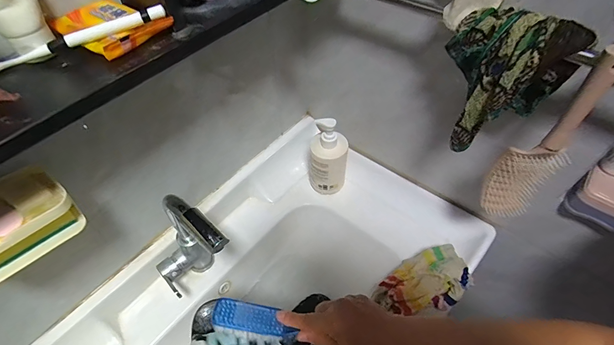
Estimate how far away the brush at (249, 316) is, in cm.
43.5
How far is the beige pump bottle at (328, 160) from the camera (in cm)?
69.4
